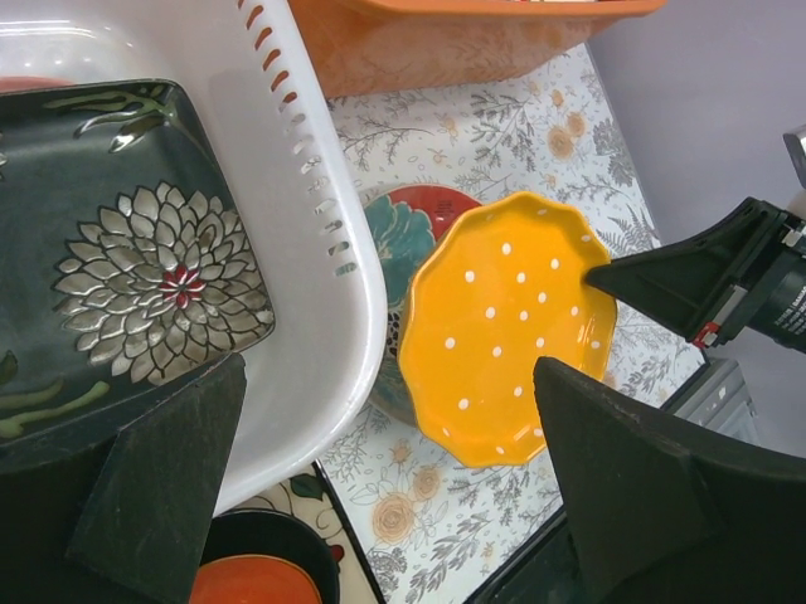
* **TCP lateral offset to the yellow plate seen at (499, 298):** right 2.9 inches
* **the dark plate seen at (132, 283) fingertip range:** 9.6 inches
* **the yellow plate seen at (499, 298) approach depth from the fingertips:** 5.6 inches
